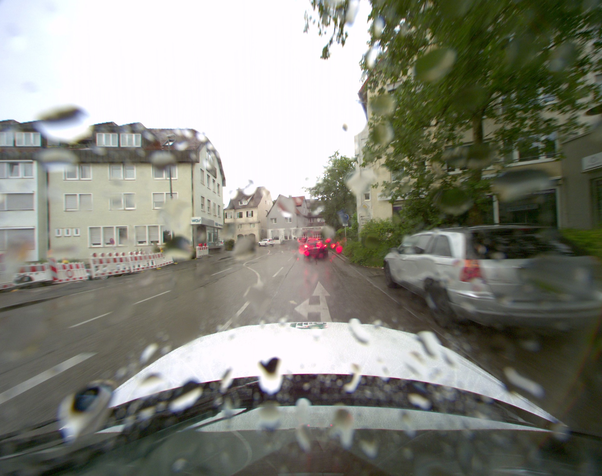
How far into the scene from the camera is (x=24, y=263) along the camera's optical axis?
929cm

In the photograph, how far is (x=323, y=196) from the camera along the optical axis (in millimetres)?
32588

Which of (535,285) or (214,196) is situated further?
(214,196)

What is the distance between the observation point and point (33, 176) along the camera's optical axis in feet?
64.9

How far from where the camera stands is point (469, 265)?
127 inches

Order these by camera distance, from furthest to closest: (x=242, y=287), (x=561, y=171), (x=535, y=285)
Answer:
(x=561, y=171), (x=242, y=287), (x=535, y=285)

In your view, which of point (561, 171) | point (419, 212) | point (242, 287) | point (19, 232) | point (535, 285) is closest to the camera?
point (535, 285)

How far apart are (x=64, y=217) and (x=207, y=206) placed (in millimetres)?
11878

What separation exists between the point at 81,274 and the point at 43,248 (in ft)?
45.4

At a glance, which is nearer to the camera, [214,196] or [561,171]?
[561,171]

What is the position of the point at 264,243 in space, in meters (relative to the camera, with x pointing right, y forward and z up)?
(-8.30, 45.86, -1.43)

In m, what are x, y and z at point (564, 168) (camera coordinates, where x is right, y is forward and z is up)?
(11.83, 10.27, 3.07)

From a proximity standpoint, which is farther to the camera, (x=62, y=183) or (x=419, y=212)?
(x=62, y=183)

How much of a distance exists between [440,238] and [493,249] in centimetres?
71

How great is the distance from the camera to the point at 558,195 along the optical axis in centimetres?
1058

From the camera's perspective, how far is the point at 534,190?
35.8ft

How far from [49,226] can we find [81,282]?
1552cm

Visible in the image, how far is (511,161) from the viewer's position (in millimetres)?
6247

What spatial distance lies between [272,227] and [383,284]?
47.9 meters

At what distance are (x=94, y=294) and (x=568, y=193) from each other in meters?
22.6

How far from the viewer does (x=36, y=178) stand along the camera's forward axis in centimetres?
1956

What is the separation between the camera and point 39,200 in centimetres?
1964

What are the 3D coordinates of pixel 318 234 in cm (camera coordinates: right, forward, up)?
(337, 5465, 50)
